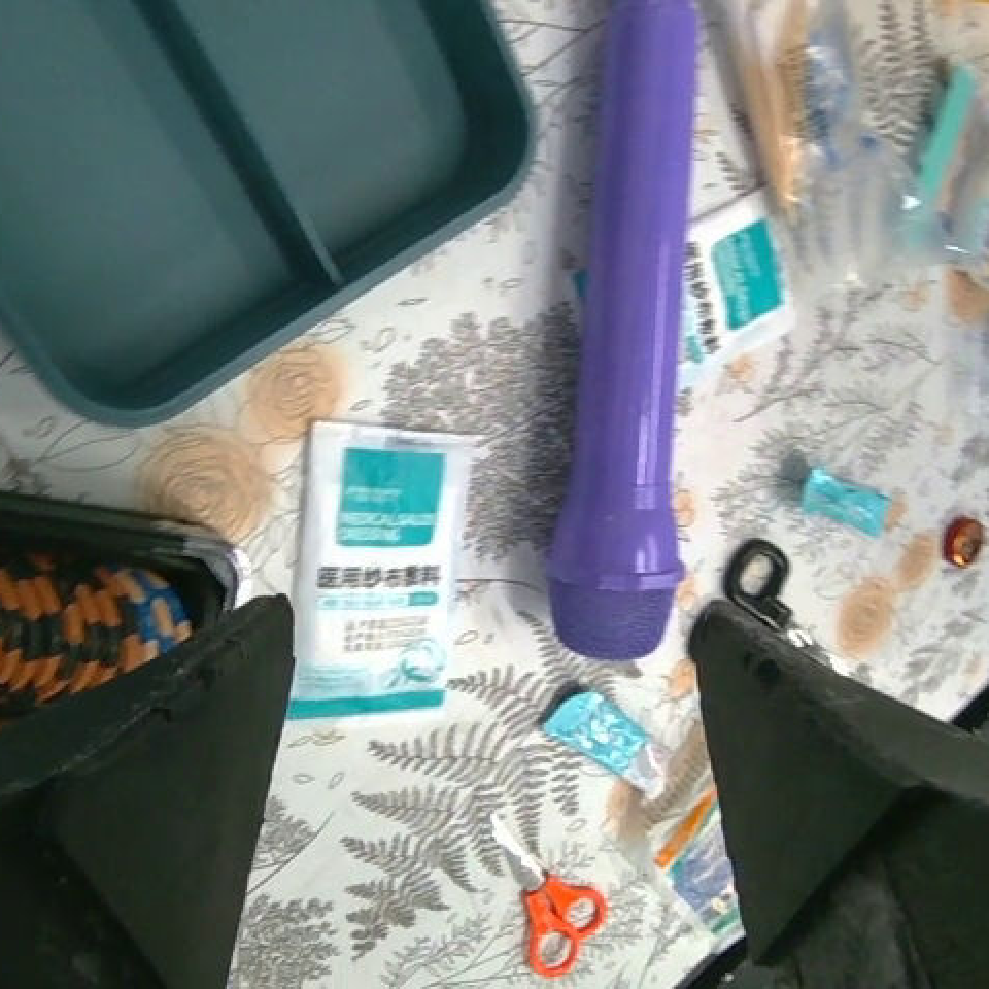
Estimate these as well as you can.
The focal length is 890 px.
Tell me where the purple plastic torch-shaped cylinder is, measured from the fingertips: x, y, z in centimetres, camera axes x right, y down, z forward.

(4.0, 0.2, 14.6)

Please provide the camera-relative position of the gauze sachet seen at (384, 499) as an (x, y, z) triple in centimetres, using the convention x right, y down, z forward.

(-3.8, -0.1, 29.1)

